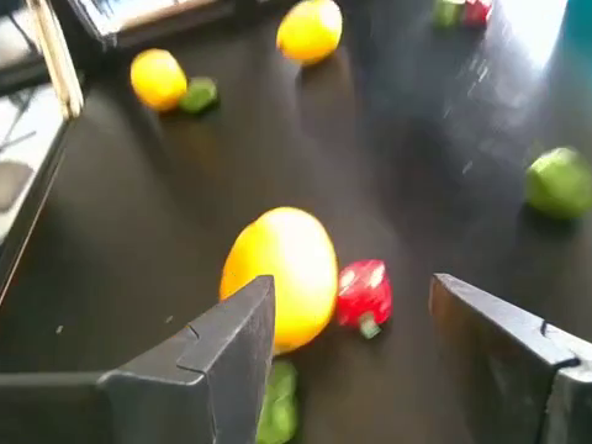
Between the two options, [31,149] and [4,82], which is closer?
[31,149]

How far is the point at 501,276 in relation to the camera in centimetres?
20.8

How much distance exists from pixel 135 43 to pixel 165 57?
17.9 cm

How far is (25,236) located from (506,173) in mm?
374

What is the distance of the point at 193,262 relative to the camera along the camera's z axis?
0.276 m

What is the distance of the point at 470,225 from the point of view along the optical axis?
233mm

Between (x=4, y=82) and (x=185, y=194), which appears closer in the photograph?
(x=185, y=194)

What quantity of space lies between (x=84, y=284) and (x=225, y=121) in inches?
7.21

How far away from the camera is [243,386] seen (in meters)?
0.075

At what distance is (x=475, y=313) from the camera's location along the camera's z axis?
7.8 cm

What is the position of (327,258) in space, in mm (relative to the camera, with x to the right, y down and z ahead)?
(16, 18, 202)

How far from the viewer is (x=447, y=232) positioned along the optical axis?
0.772 ft

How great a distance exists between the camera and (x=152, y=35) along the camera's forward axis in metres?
0.534

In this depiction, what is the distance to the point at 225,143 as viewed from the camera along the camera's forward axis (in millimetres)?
354

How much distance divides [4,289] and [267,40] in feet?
1.168

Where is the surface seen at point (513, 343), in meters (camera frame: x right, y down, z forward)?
(0.037, 0.021, 0.066)

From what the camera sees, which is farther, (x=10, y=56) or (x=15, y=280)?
(x=10, y=56)

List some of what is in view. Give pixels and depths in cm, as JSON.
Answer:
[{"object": "small lumpy red berry", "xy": [365, 294], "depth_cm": 19.9}]
